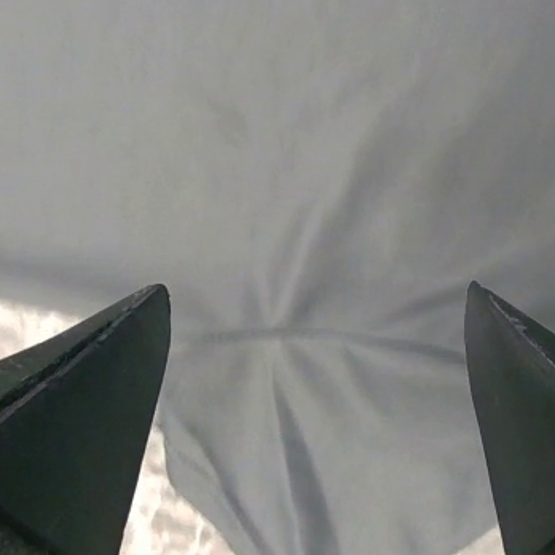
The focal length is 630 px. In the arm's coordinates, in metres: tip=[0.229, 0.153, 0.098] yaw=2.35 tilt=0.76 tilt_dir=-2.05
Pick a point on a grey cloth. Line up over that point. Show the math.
Grey cloth: pixel (311, 88)
Where the gripper would land: (393, 237)
Offset right in the picture ≈ -0.031 m
Offset up in the picture ≈ 0.055 m
Picture right, in the arm's axes = (cos(yaw), sin(yaw)) = (cos(2.35), sin(2.35)) = (-0.703, 0.711)
Picture up, in the arm's axes = (-sin(yaw), cos(yaw)) = (-0.711, -0.703)
Move = offset right × picture right + offset up × picture up = -0.031 × (-0.703, 0.711) + 0.055 × (-0.711, -0.703) = (-0.017, -0.061) m
Target = tip + move = (0.229, 0.153) + (-0.017, -0.061) = (0.212, 0.092) m
Distance to move = √((-0.017)² + (-0.061)²) = 0.063 m
Lined up before moving (within 0.02 m)? 0.063 ≥ 0.02, so no
